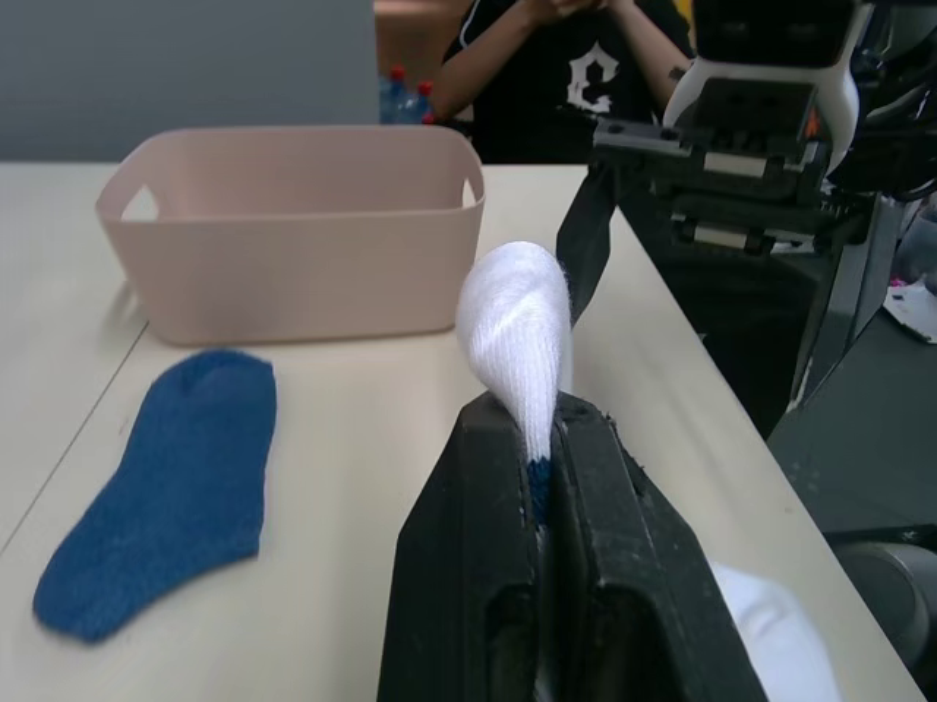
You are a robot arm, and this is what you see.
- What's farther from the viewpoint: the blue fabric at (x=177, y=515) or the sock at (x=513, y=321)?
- The blue fabric.
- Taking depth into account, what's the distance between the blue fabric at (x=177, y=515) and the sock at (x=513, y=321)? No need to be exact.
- About 25 cm.
